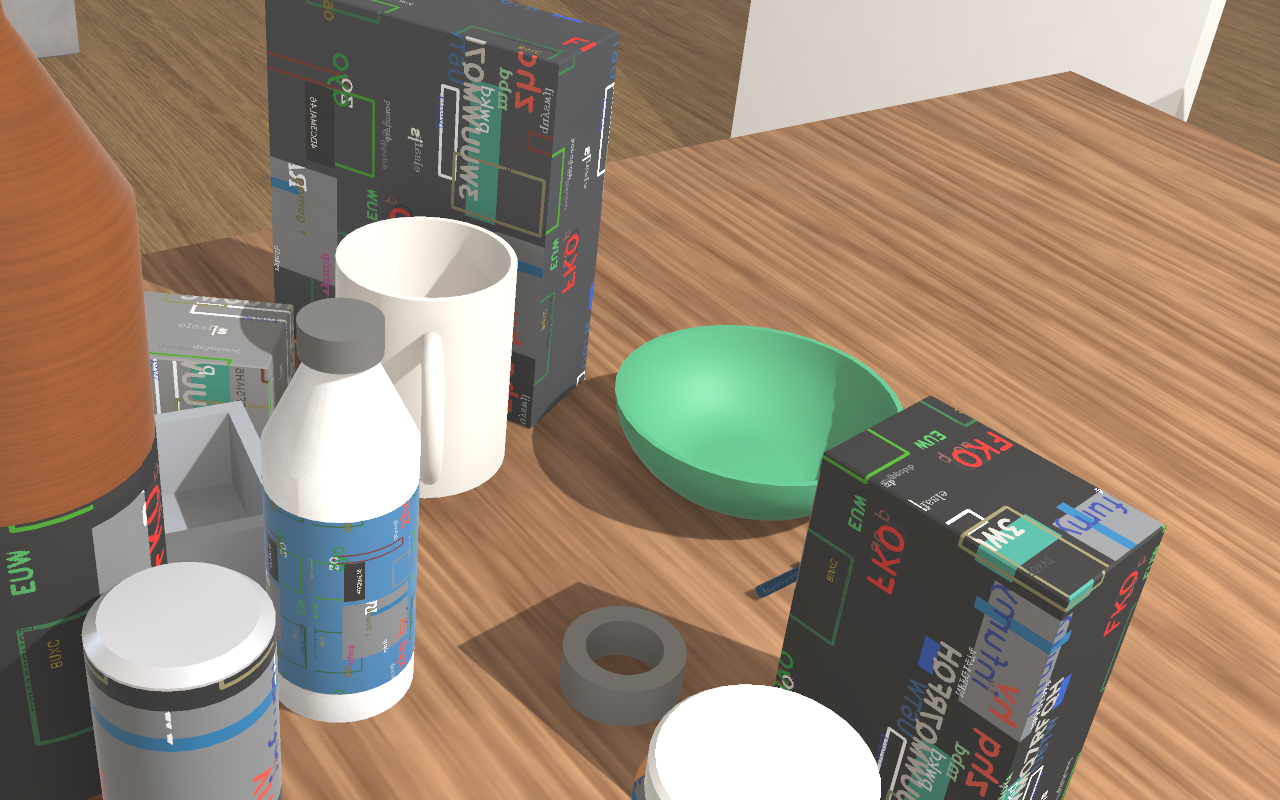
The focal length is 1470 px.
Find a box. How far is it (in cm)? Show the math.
Position in the image: (962, 605)
Opposite edges: (801, 557), (1109, 674)
Apparent span = √((1109 - 801)² + (674 - 557)²) = 329 px
Physical span ≈ 11.4 cm
Depth = focal length × physical span / apparent span = 1470 × 11.4 / 329 = 50.9 cm
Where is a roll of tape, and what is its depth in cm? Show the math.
Position in the image: (615, 689)
Opposite edges: (561, 656), (682, 676)
Apparent span = √((682 - 561)² + (676 - 656)²) = 123 px
Physical span ≈ 4.9 cm
Depth = focal length × physical span / apparent span = 1470 × 4.9 / 123 = 58.6 cm
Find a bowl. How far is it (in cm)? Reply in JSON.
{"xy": [745, 414], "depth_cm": 77.0}
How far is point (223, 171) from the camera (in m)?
2.68
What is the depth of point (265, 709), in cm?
42.6
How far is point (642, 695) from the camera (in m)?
0.57
